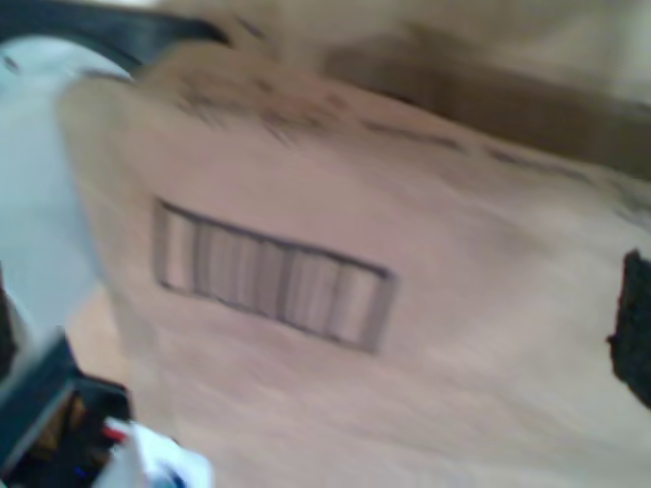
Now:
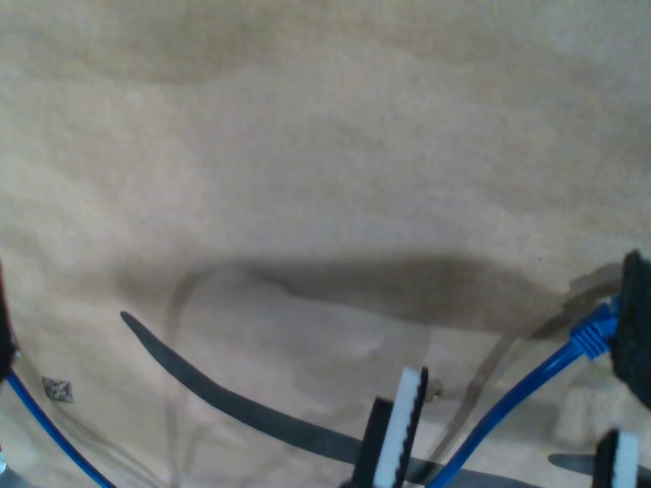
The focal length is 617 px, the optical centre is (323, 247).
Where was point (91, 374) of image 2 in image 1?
out of view
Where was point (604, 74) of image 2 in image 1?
out of view
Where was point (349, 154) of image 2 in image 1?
out of view
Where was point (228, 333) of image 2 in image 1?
out of view
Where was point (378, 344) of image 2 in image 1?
out of view
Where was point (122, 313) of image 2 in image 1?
out of view
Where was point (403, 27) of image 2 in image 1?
out of view
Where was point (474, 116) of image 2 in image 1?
out of view
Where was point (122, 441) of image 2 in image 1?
out of view
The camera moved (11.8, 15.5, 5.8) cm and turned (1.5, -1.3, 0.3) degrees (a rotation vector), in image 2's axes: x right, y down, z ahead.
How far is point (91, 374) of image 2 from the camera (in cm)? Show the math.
In image 1: out of view, so can't triangulate
Depth ≈ 36.7 cm
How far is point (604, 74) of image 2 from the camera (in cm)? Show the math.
In image 1: out of view, so can't triangulate
Depth ≈ 17.0 cm
